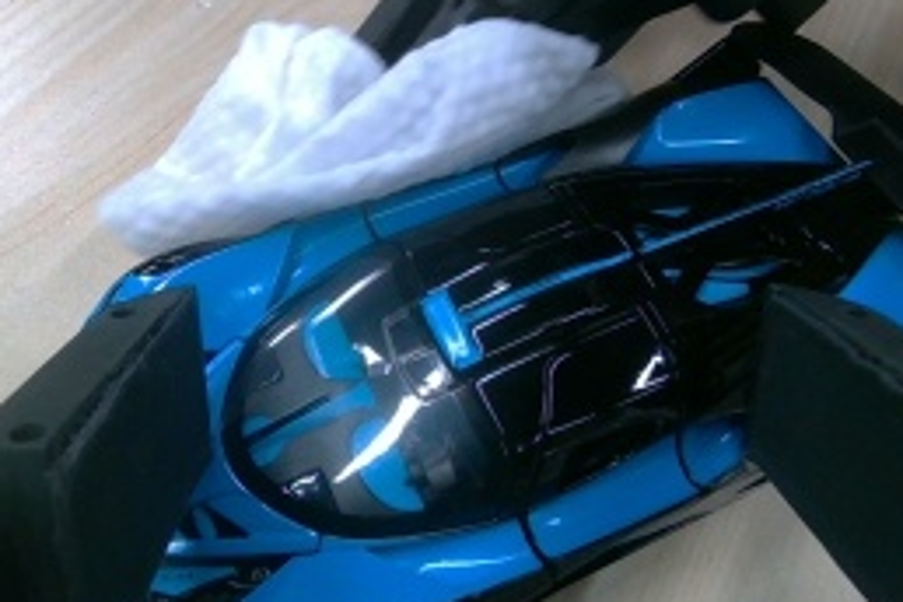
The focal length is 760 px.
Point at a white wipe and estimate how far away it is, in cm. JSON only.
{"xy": [320, 131], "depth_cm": 11.2}
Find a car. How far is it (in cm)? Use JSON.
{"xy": [481, 334], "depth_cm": 9.9}
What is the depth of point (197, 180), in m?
0.12
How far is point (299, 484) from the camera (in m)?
0.10
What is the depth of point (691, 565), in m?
0.12
